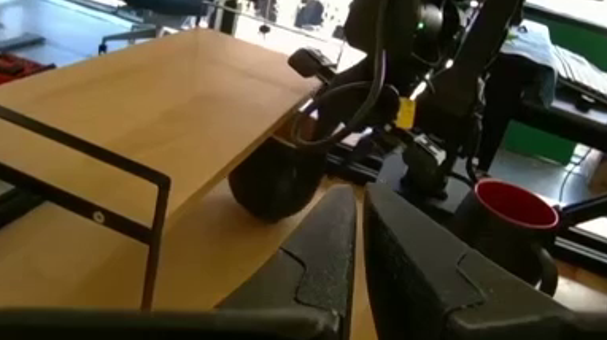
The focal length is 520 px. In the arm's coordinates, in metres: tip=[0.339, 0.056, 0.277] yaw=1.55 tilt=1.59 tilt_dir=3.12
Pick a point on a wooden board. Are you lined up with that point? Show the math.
Wooden board: pixel (177, 100)
Going straight down, the gripper lands: below the image
Offset right in the image ≈ -0.100 m
Offset up in the image ≈ 0.343 m
Image right, in the arm's axes = (cos(yaw), sin(yaw)) = (cos(1.55), sin(1.55)) = (0.021, 1.000)
Image up, in the arm's axes = (-sin(yaw), cos(yaw)) = (-1.000, 0.021)
Move = offset right × image right + offset up × image up = -0.100 × (0.021, 1.000) + 0.343 × (-1.000, 0.021) = (-0.345, -0.093) m
Target = tip + move = (0.339, 0.056) + (-0.345, -0.093) = (-0.006, -0.037) m
Distance to move = √((-0.345)² + (-0.093)²) = 0.357 m
Lined up (within 0.02 m)? 0.357 ≥ 0.02, so no
